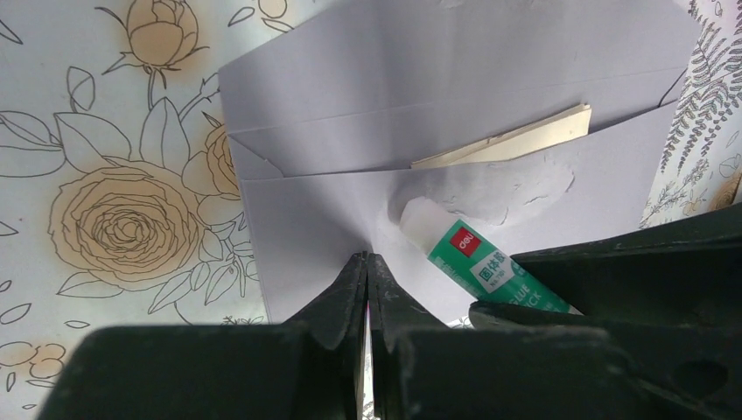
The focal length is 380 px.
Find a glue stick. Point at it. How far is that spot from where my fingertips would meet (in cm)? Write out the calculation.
Where the fingertips would meet: pixel (367, 261), depth: about 14.9 cm
Glue stick: pixel (478, 266), depth: about 13.0 cm
Ahead = object depth - fingertip depth = 13.0 - 14.9 = -1.9 cm
Right of the fingertips: about 3.9 cm
Down from the fingertips: about -0.1 cm
Total distance = sqrt(ahead^2 + right^2 + down^2) = sqrt((-1.9)^2 + 3.9^2 + (-0.1)^2) = 4.3 cm
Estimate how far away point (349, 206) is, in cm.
13.9
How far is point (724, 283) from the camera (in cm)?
8.8
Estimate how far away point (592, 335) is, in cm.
3.4
